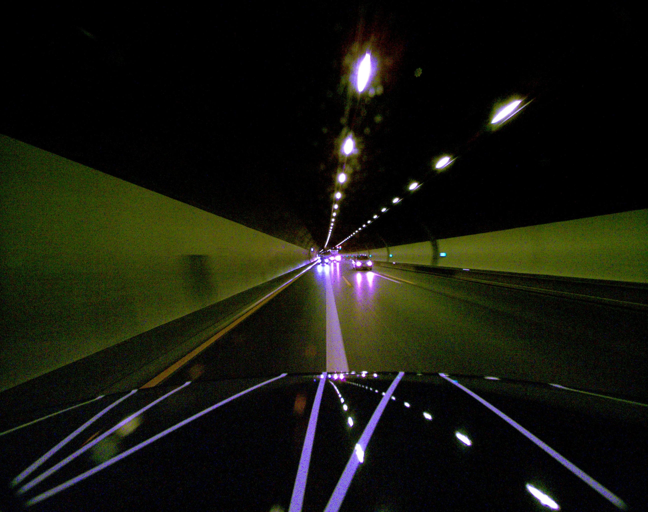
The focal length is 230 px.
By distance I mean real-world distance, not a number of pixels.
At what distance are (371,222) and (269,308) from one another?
33929 millimetres

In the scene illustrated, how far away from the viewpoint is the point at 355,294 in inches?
396

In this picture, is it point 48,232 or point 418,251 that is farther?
point 418,251

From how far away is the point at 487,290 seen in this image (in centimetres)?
1011

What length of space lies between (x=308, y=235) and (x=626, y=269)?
1196 inches

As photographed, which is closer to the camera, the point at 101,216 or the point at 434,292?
the point at 101,216

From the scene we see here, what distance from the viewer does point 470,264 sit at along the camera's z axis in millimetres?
20101

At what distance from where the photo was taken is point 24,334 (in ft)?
9.57

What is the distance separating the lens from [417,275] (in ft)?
59.0

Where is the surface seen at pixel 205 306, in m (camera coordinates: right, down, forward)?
(-3.61, 1.46, 6.88)

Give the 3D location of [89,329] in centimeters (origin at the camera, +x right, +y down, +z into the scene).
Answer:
(-376, 113, 363)

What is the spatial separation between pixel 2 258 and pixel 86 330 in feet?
4.56

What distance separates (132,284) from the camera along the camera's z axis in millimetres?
4615

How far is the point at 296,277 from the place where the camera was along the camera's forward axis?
1764 cm

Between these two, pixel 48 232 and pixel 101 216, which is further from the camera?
pixel 101 216

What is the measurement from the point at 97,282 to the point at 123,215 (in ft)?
4.34

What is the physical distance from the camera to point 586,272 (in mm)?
11140

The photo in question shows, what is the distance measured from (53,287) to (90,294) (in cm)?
51

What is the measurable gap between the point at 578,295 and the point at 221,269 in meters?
11.4

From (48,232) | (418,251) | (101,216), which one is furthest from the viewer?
(418,251)

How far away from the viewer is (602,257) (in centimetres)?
1054

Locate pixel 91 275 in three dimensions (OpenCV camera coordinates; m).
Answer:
(-3.98, 0.28, 3.87)

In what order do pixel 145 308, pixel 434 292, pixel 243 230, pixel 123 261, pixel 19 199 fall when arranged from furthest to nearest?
pixel 243 230 > pixel 434 292 > pixel 145 308 > pixel 123 261 > pixel 19 199
